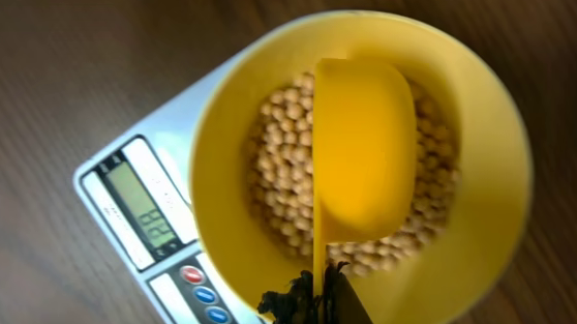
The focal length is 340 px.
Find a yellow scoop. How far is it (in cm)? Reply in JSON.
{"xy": [365, 142], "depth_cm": 9.3}
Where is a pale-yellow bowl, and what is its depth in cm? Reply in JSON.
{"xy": [418, 296], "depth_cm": 14.0}
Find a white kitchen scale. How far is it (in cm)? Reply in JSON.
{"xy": [132, 178], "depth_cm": 19.2}
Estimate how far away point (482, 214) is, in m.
0.13
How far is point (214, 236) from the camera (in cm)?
13.3
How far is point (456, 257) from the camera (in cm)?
13.7
